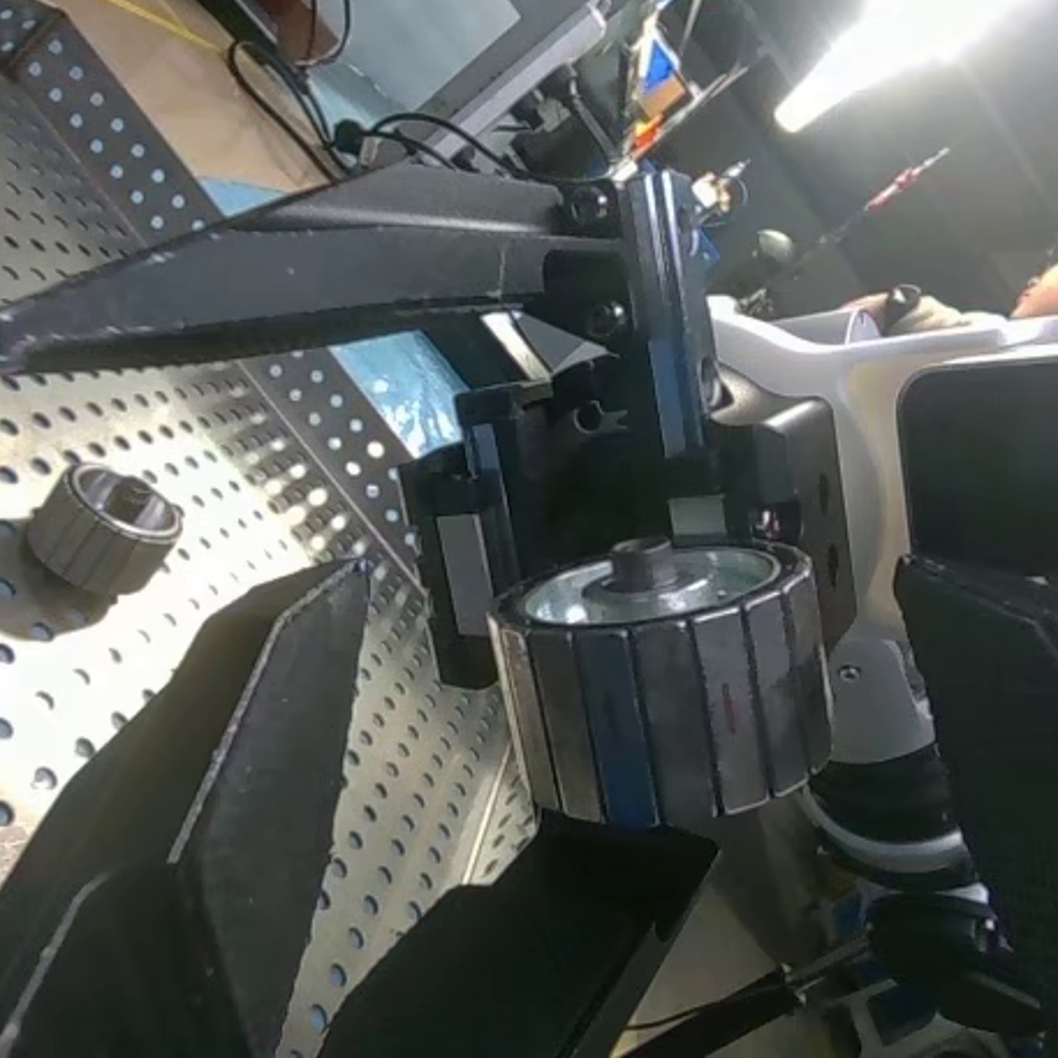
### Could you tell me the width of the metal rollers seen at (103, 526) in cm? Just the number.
3.3

